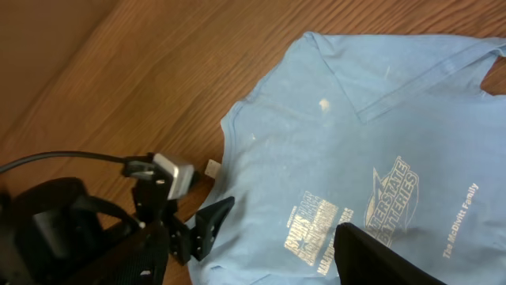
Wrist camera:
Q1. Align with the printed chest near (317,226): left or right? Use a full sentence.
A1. To center on the printed chest near (317,226), the arm must translate right.

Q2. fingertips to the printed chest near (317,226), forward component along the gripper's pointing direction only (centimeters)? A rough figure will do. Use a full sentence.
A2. Only counting the approach direction, the printed chest near (317,226) is forward of the fingertip plane by 21 cm.

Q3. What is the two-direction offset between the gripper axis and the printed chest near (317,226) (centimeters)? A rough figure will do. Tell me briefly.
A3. Move 9 cm to the right and 19 cm down.

